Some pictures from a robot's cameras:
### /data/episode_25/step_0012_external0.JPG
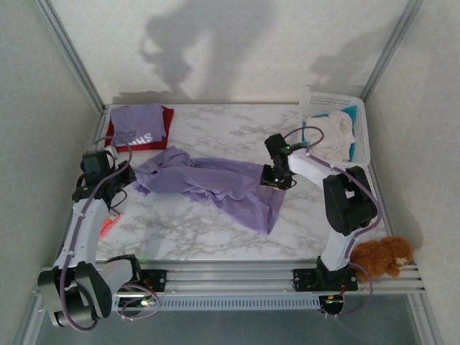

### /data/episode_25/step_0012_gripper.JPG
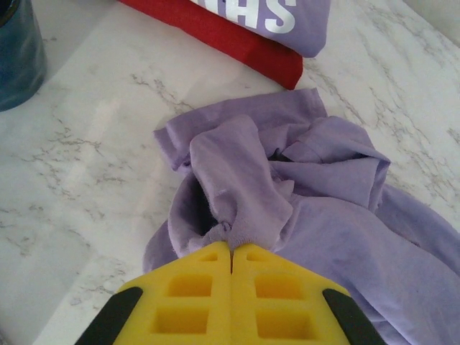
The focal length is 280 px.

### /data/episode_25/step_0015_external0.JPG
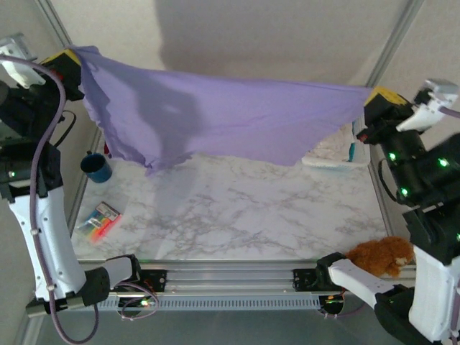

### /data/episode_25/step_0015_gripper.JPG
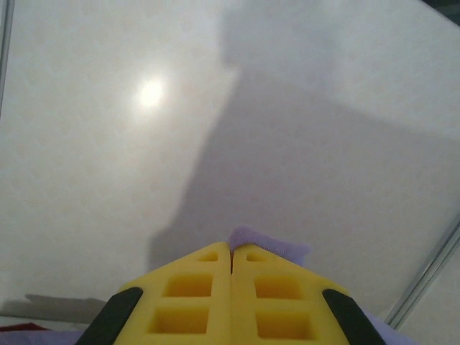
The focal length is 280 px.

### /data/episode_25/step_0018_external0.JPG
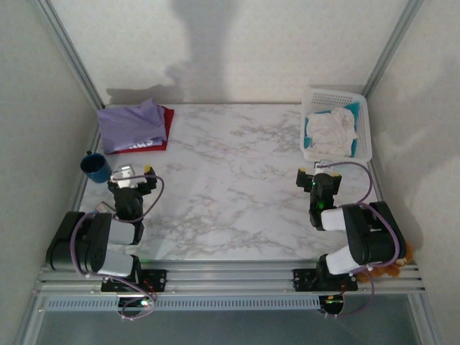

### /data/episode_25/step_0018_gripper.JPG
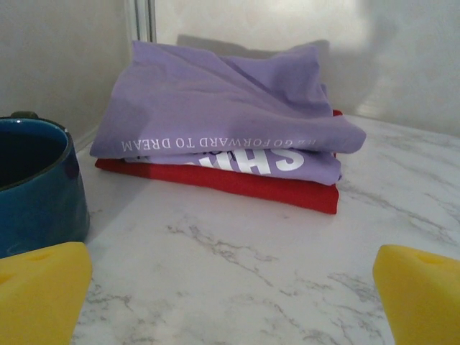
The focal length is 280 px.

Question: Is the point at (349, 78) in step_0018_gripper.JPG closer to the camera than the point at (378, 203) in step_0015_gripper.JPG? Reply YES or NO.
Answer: YES

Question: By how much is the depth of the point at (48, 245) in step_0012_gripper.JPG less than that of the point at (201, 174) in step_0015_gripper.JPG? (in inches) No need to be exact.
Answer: 16 inches

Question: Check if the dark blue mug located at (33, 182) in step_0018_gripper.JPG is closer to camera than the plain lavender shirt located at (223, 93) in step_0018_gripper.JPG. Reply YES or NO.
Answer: YES

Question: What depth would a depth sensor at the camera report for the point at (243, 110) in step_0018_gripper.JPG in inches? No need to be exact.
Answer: roughly 11 inches

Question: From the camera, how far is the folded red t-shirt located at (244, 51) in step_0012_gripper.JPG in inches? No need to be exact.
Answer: roughly 11 inches

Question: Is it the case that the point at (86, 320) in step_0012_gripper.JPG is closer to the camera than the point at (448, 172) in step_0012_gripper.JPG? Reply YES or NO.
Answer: YES

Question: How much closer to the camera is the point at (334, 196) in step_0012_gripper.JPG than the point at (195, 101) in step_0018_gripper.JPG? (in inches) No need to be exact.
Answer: 2 inches

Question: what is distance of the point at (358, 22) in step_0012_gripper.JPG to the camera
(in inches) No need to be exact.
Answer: roughly 15 inches

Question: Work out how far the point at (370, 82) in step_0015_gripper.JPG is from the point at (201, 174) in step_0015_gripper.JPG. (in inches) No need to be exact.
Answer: roughly 16 inches

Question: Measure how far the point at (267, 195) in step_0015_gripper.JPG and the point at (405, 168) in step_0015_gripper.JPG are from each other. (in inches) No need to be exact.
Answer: roughly 15 inches

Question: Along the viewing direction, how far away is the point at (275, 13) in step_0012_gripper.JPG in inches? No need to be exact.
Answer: roughly 9 inches

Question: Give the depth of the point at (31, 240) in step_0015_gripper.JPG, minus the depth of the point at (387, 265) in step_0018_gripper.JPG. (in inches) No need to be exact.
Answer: 20 inches

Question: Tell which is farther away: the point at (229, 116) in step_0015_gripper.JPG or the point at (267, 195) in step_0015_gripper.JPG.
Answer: the point at (267, 195) in step_0015_gripper.JPG

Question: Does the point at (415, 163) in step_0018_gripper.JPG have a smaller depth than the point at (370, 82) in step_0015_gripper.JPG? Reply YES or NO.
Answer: YES

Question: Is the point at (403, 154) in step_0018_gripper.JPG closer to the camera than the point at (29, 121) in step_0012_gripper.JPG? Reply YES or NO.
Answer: NO

